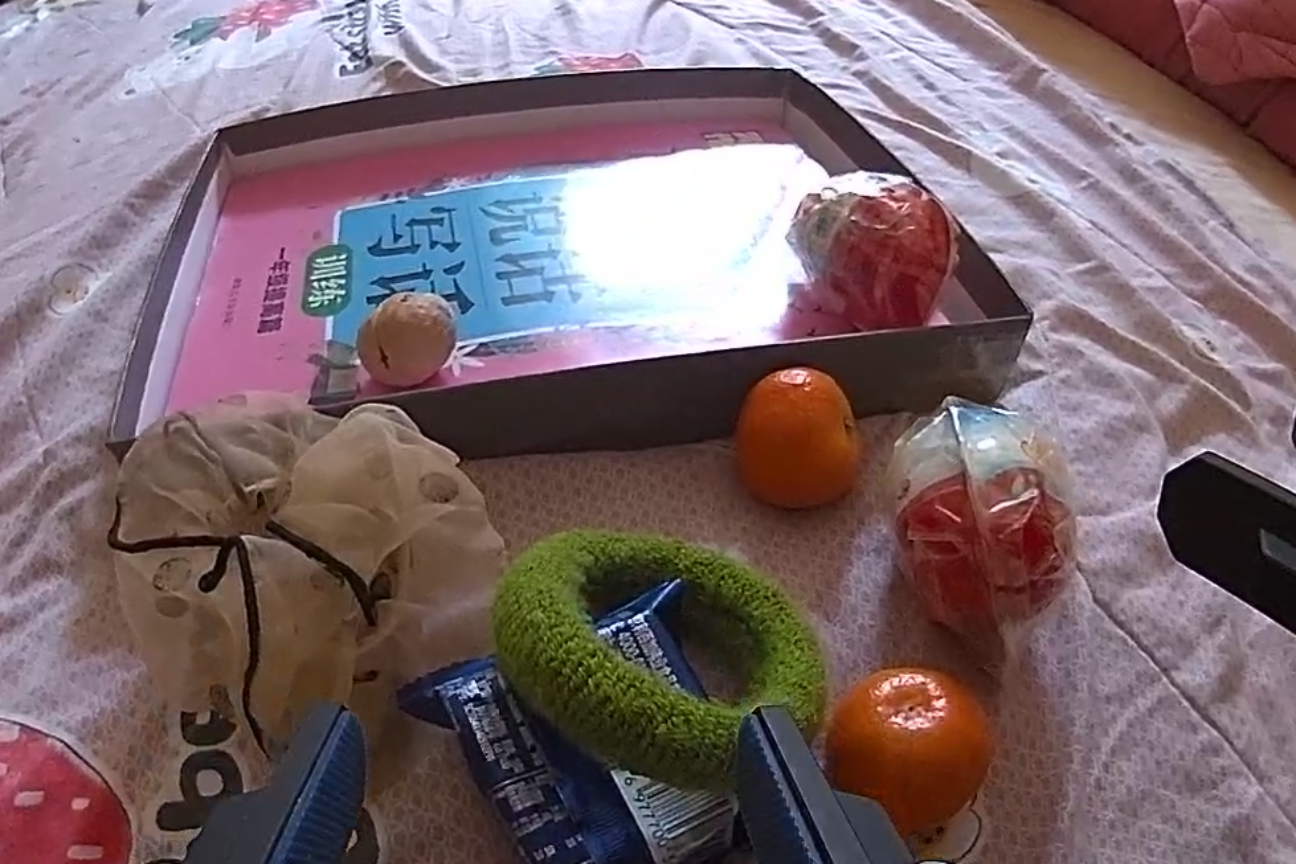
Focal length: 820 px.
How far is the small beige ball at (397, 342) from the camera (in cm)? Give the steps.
Physical span ~ 3.3 cm
Edges: (354, 349), (457, 334)
Span in the image = sqrt((457 - 354)**2 + (349 - 334)**2) = 104 px
Distance = focal length * physical span / span in the image = 820 * 3.3 / 104 = 26.0 cm
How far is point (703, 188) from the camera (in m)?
0.34
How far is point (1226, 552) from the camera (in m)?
0.10
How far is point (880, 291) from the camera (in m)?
0.24
